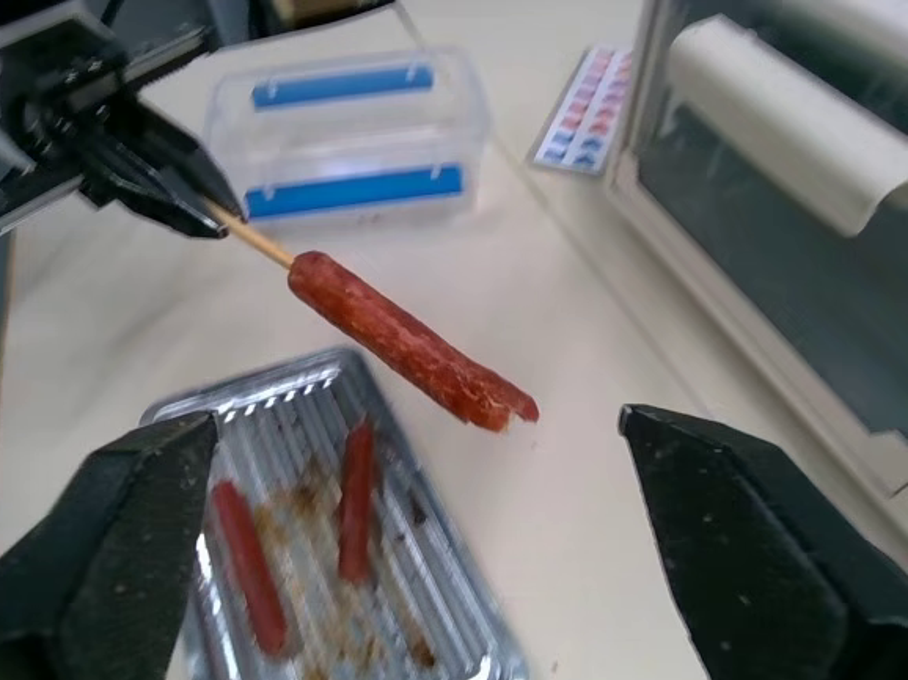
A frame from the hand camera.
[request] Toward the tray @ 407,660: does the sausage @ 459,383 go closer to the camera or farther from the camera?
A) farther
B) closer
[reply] A
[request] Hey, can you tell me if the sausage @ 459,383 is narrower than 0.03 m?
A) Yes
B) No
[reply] A
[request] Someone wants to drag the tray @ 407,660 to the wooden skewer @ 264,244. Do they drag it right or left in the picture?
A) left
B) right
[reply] A
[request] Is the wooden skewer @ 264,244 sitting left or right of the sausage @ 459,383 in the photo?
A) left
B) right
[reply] A
